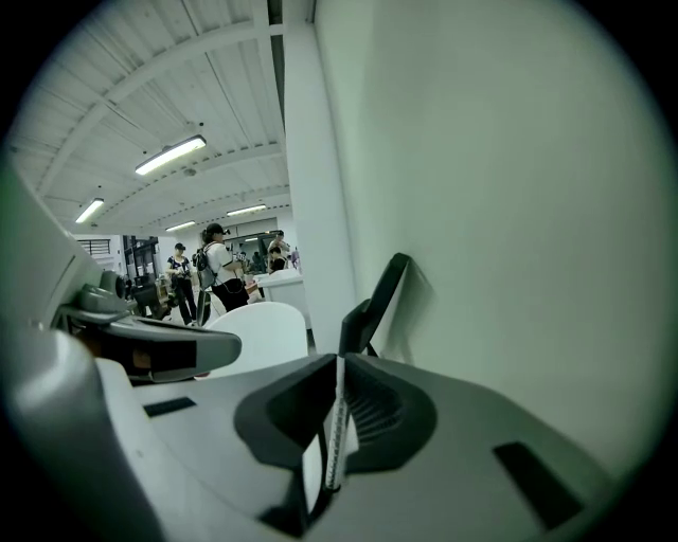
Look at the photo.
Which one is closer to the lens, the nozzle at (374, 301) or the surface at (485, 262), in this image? The surface at (485, 262)
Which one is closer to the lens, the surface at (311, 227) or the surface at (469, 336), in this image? The surface at (469, 336)
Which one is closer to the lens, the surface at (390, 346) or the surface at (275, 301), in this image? The surface at (390, 346)
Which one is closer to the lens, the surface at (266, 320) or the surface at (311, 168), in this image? The surface at (311, 168)
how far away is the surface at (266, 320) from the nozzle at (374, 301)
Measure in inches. 40.2 inches
